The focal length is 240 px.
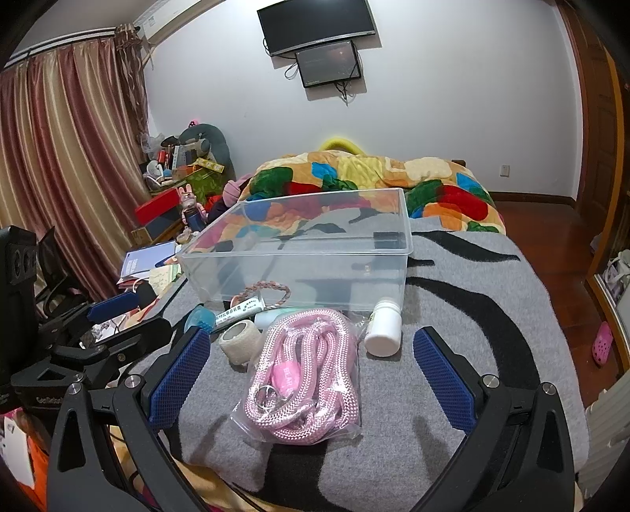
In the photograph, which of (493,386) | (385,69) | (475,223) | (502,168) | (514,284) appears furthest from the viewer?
(502,168)

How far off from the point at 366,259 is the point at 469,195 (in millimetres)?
593

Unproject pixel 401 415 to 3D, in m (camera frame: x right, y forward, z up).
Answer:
(0.065, 0.138, -0.108)

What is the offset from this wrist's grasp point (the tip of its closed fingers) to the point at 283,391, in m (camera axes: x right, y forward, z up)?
(-0.019, 0.026, -0.056)

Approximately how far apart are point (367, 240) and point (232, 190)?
34.74 inches

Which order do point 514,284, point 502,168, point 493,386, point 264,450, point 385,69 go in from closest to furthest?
1. point 493,386
2. point 264,450
3. point 514,284
4. point 385,69
5. point 502,168

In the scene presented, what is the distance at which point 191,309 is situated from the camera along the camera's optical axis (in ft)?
0.966

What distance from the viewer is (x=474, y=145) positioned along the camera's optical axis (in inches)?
52.26

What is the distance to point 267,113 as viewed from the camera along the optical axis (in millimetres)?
1562

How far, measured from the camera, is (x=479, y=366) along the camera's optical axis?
0.148 m

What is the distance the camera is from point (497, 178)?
1.406 m

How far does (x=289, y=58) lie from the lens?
1.259m

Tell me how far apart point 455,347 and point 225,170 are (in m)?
1.954

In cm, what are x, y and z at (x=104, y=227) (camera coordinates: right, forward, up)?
(-149.1, 128.9, 24.8)

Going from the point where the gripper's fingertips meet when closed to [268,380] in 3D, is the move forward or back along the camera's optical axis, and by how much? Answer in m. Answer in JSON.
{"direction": "forward", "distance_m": 0.033}

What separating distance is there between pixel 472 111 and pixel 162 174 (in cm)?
243.8

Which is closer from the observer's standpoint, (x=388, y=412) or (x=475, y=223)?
(x=388, y=412)

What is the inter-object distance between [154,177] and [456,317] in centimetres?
216.4

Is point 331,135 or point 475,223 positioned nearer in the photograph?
point 475,223

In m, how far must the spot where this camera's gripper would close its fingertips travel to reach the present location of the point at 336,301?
0.110

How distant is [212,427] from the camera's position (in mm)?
153

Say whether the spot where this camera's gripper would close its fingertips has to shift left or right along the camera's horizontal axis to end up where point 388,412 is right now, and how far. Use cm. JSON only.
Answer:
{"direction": "right", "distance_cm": 5.5}

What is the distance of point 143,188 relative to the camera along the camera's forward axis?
159.1cm

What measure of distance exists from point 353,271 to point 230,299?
0.534ft

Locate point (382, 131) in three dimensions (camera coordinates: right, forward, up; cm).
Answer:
(51.1, 148.4, 91.9)

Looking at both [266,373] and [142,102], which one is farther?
[142,102]

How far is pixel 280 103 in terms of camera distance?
4.929 feet
